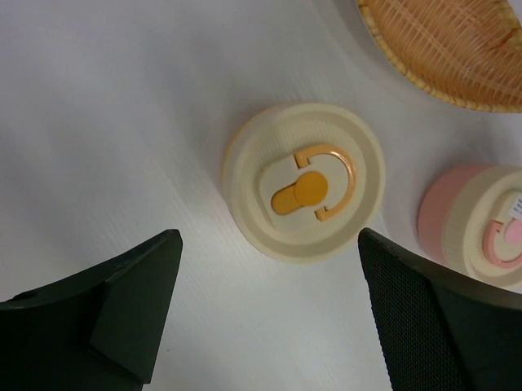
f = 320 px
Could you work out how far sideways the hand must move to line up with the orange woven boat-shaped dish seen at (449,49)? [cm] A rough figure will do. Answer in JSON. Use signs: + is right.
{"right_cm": 17}
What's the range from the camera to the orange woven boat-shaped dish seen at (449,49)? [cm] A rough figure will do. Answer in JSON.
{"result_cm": 29}
